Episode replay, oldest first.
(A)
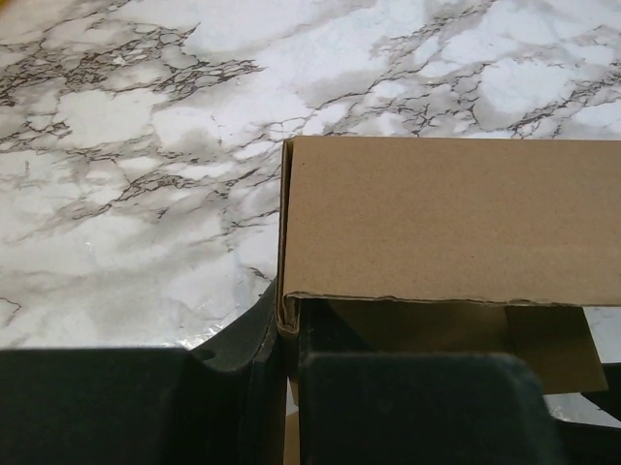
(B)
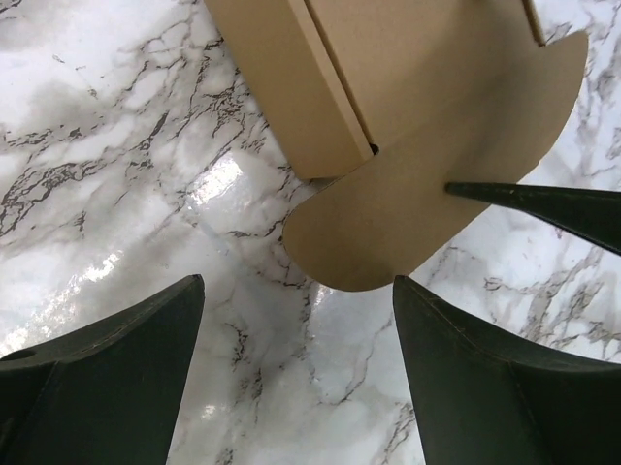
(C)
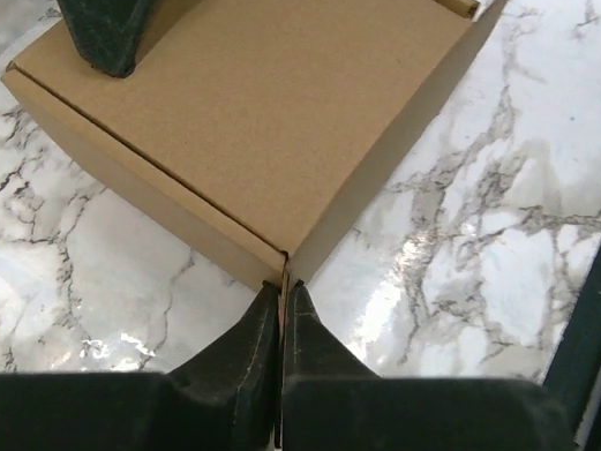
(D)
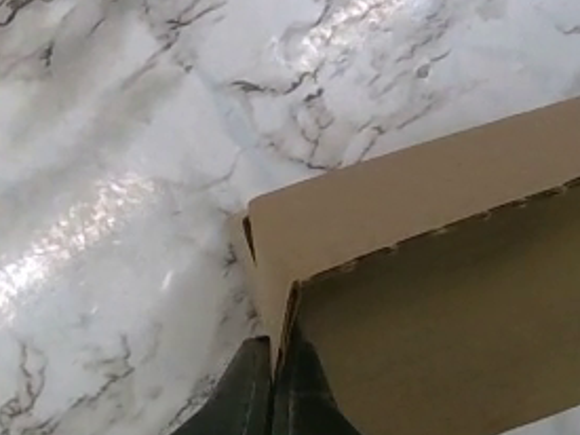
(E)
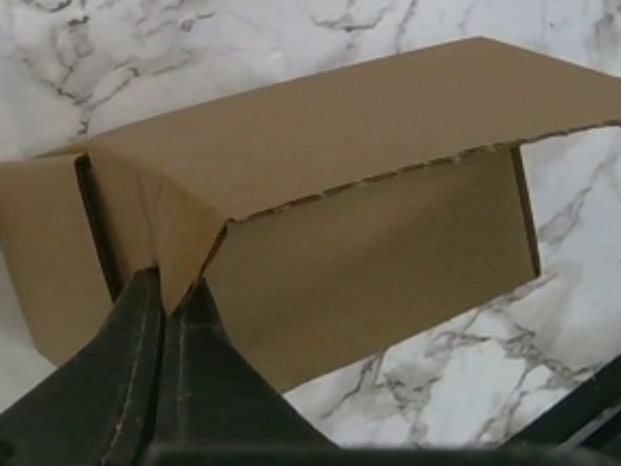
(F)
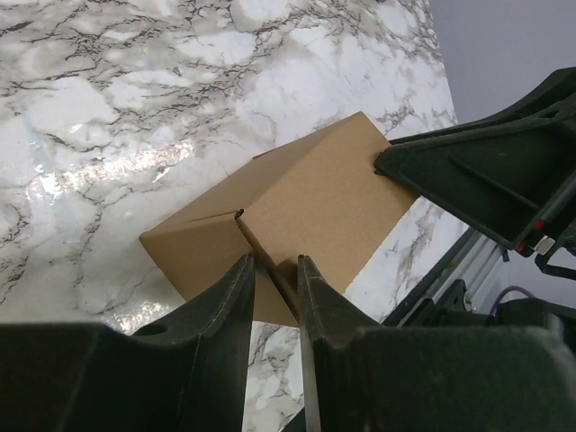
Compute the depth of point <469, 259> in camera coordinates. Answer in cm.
It's roughly 56.5 centimetres from the lens.
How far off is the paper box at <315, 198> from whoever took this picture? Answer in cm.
It's 16.2 centimetres away.
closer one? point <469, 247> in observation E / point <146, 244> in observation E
point <146, 244> in observation E
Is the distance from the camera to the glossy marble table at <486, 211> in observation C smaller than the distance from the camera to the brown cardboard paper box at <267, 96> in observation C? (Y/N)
N
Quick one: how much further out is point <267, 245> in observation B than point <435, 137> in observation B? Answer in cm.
Estimated 3.6 centimetres.
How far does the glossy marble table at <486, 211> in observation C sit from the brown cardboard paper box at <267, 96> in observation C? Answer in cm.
Around 13.5 centimetres, point to point.
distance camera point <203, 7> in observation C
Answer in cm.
Point <203, 7> in observation C sits about 14.4 centimetres away.
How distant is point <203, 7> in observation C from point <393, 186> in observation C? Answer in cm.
About 11.3 centimetres apart.
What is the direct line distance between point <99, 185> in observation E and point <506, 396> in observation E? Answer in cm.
Roughly 25.5 centimetres in a straight line.
